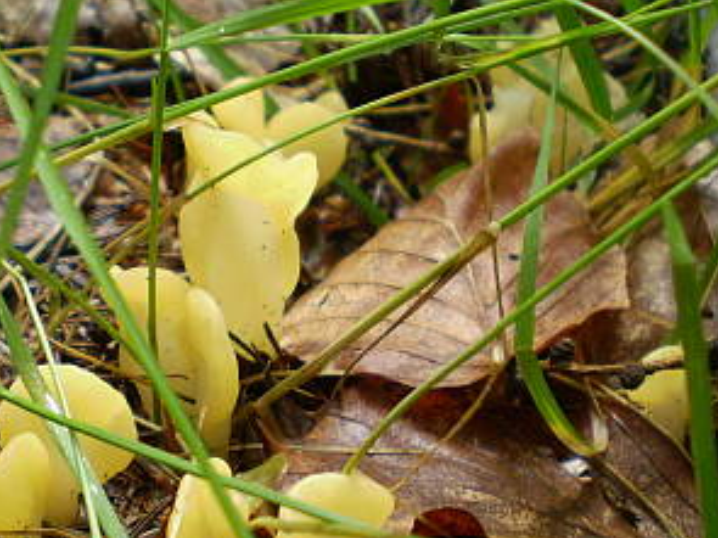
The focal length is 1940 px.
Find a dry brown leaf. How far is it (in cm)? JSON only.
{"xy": [531, 488], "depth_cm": 31.7}
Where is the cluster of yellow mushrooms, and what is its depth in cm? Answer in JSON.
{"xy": [200, 366], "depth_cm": 32.0}
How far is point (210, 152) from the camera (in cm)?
32.7
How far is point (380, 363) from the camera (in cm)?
33.0
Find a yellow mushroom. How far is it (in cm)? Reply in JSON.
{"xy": [186, 346], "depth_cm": 32.5}
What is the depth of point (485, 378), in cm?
32.4
